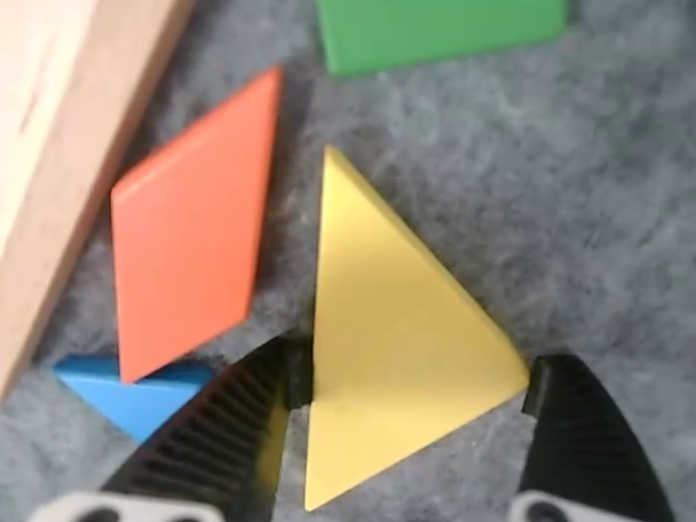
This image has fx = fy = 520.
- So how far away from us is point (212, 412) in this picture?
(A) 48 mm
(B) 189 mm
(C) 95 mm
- (C) 95 mm
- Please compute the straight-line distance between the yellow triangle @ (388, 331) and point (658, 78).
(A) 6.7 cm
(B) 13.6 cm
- (A) 6.7 cm
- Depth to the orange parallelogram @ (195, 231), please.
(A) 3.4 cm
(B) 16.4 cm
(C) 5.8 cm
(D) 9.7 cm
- (D) 9.7 cm
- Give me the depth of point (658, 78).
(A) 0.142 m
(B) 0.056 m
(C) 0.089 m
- (C) 0.089 m
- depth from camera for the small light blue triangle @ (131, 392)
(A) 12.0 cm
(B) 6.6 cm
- (A) 12.0 cm
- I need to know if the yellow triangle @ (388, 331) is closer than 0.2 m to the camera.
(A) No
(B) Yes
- (B) Yes
